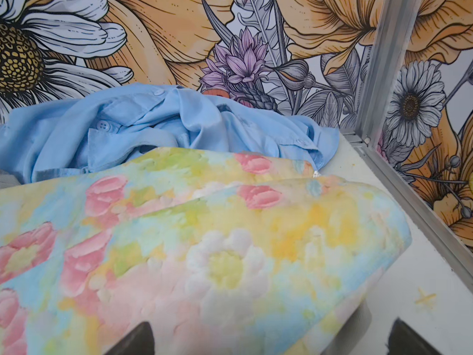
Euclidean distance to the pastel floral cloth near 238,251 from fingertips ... 5.6 cm.
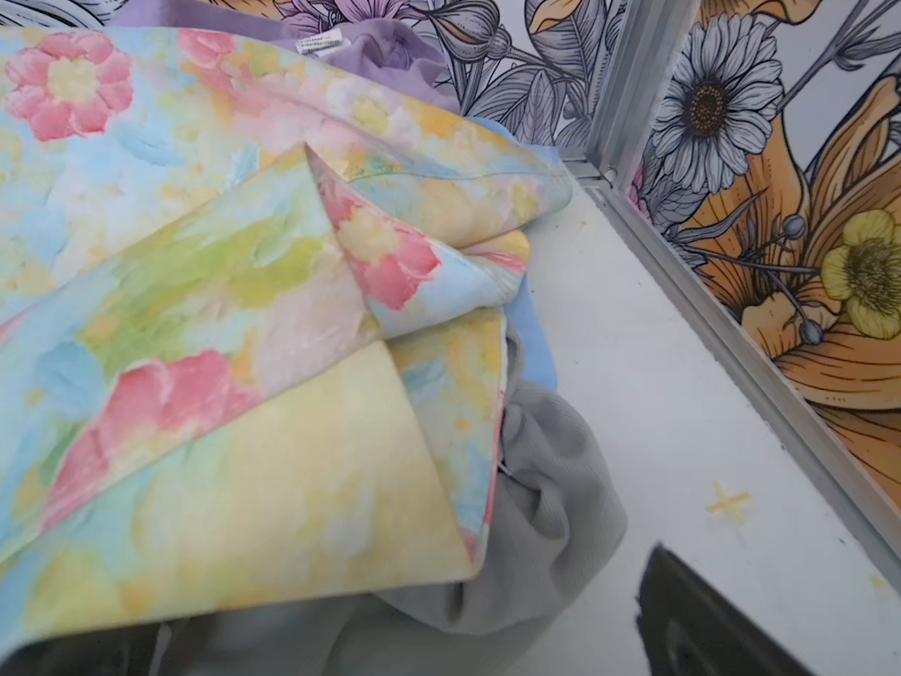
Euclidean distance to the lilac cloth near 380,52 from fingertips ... 28.9 cm.
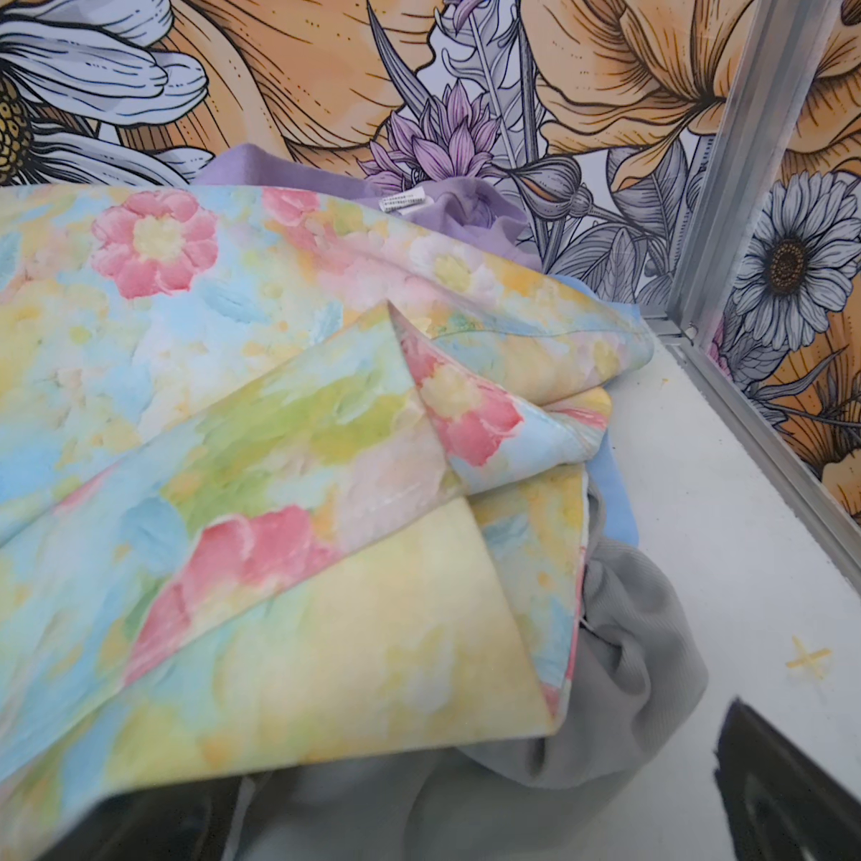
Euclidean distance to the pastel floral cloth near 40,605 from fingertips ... 11.2 cm.
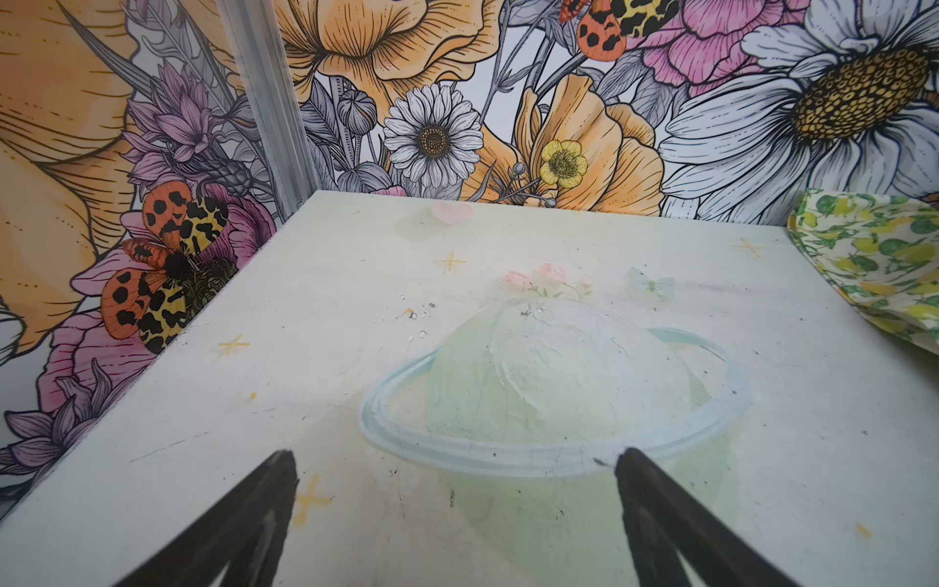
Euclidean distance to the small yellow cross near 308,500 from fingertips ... 13.2 cm.
